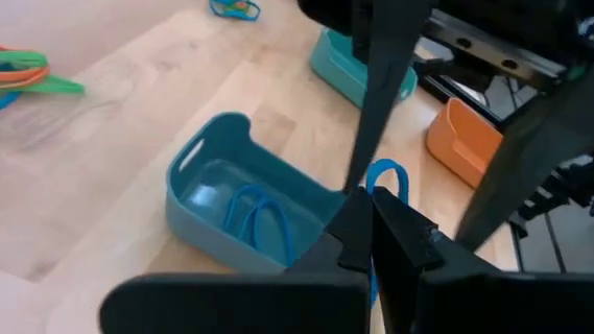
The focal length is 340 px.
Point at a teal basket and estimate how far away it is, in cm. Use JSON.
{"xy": [337, 67], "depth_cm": 45.9}
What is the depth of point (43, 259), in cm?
20.7
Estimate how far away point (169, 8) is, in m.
0.396
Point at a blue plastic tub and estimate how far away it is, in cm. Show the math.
Pixel: (221, 163)
Opposite edges: (204, 250), (278, 158)
Size in the image = √((278 - 204)² + (250 - 158)²) = 118 px
Actual size ≈ 10.0 cm
Depth = focal length · actual size / size in the image = 340 · 10.0 / 118 = 28.8 cm
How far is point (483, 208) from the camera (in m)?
0.113
